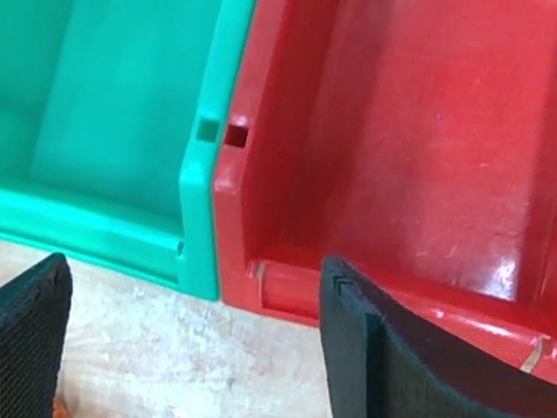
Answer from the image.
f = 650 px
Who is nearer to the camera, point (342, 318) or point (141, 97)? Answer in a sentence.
Point (342, 318) is the nearer one.

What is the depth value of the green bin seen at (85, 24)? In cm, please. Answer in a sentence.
I'd say 29.1 cm.

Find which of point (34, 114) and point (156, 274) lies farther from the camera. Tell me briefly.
Probably point (34, 114).

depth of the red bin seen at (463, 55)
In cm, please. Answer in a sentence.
That's 26.0 cm.

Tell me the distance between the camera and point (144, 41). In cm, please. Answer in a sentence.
Its depth is about 28.6 cm.

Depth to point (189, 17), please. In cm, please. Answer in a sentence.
It's roughly 28.3 cm from the lens.

